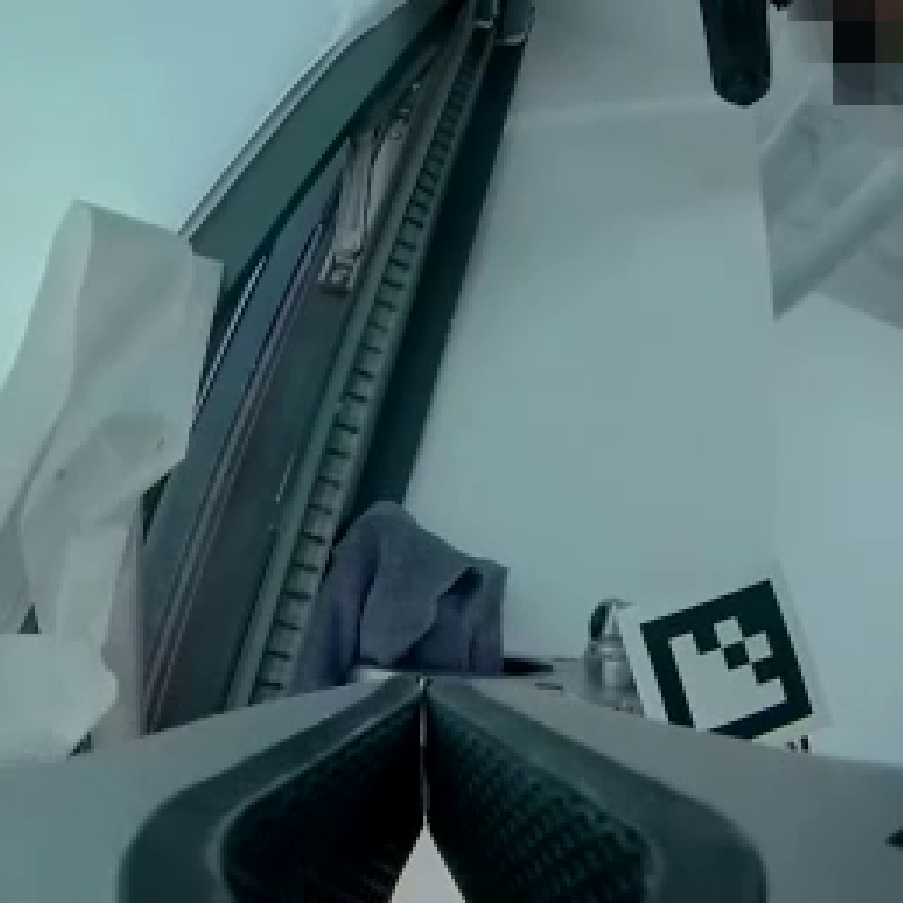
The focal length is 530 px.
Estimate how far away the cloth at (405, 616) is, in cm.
26.5
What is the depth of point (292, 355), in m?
0.307
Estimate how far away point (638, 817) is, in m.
0.057
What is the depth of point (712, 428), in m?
0.345
